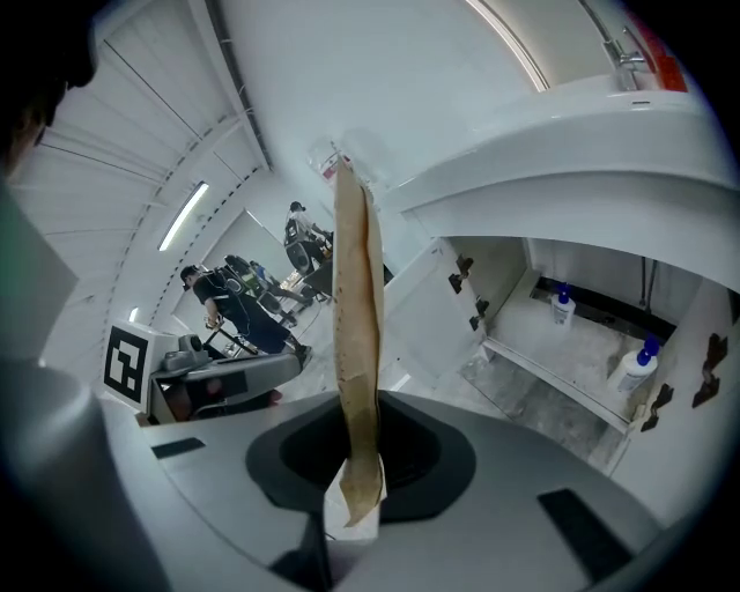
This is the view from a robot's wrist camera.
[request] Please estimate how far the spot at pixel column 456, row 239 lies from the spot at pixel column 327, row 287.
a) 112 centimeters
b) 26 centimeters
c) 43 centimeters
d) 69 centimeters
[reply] a)
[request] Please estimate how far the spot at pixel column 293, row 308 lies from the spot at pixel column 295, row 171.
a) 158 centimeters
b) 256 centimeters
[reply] b)
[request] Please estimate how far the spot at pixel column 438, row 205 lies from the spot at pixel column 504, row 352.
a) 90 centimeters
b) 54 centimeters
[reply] b)
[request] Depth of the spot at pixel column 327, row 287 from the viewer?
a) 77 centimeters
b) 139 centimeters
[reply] b)
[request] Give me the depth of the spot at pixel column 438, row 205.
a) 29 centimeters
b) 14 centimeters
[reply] a)
